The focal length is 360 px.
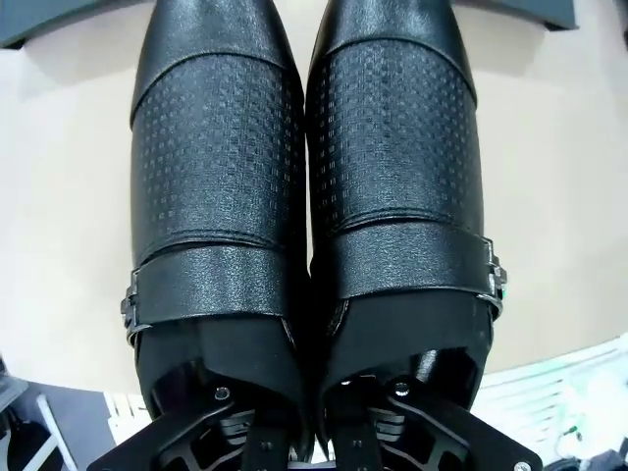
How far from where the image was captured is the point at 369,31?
0.111 meters

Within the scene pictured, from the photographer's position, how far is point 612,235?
1.138 ft

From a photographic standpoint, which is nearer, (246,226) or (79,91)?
(246,226)

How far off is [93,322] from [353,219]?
336 mm

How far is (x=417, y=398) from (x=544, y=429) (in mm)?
706

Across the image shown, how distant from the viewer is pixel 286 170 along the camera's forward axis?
11.7 cm

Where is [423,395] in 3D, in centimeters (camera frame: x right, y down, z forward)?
(3.2, 4.5, 9.4)

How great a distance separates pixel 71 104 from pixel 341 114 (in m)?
0.326

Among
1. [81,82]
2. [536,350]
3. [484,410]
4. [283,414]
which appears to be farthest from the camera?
[484,410]

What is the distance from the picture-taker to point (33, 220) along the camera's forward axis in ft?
0.988

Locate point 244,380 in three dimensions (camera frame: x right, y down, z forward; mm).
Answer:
(-19, 39, 94)

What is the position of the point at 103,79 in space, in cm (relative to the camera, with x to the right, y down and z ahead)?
(-21.0, -16.1, 28.8)

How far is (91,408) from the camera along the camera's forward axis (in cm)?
120.6

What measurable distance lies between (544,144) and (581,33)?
0.191 meters

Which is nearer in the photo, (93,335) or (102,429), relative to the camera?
(93,335)

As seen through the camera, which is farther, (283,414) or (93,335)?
(93,335)

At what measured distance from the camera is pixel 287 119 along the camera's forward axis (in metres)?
0.120

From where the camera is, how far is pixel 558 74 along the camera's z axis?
0.315 m

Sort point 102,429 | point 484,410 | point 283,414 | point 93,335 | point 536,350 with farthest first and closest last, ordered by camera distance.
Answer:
point 102,429, point 484,410, point 536,350, point 93,335, point 283,414

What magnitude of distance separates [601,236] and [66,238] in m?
0.623

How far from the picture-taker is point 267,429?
3.41 inches

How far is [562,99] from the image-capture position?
320 mm

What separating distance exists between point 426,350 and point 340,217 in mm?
50
